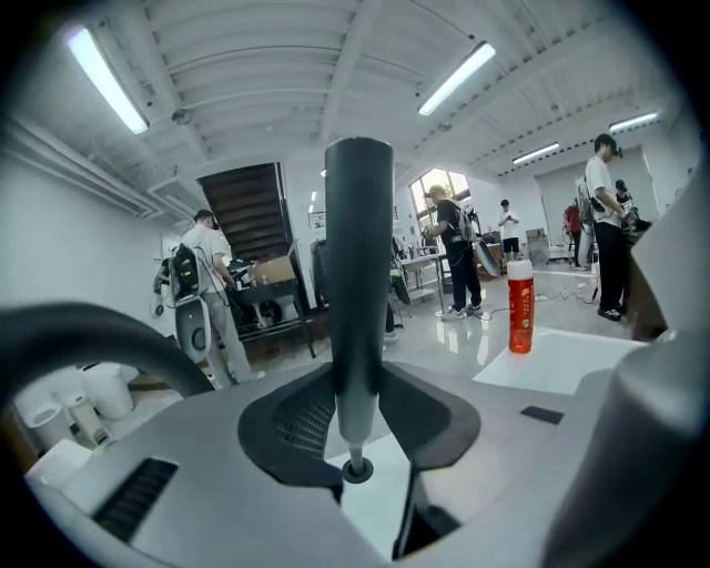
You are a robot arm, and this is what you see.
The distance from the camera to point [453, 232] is 1.90 metres.
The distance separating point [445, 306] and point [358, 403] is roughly 2.98 metres.
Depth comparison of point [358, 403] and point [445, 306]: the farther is point [445, 306].
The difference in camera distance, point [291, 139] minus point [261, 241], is -1.53 metres.
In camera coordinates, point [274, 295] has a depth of 1.89 metres.
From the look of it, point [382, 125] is 2.54 metres from the camera.
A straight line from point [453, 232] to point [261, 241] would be 4.16 metres long.
